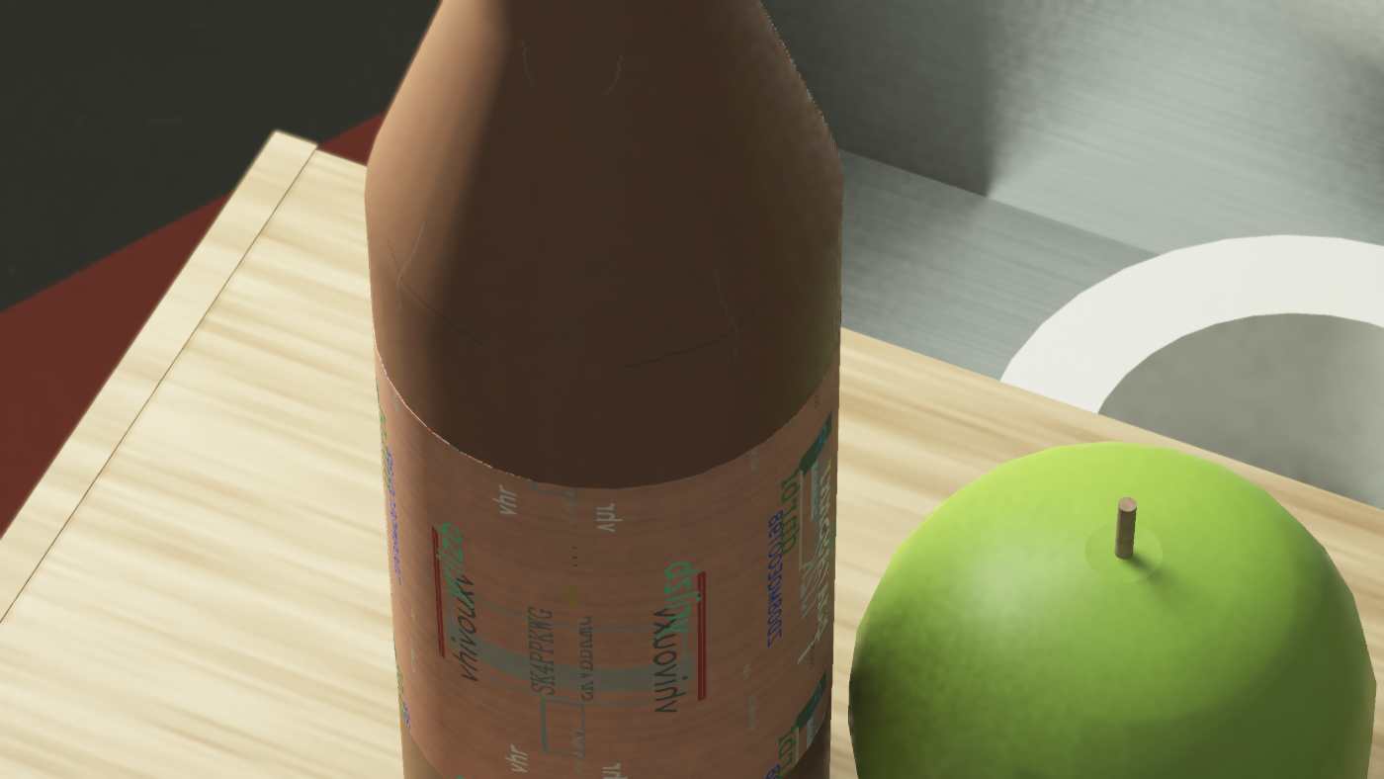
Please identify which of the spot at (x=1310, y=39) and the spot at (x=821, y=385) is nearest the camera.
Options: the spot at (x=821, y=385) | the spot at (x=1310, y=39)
the spot at (x=821, y=385)
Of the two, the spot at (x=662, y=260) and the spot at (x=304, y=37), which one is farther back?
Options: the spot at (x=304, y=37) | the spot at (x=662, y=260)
the spot at (x=304, y=37)
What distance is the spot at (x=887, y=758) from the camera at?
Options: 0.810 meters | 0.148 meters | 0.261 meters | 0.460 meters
0.810 meters
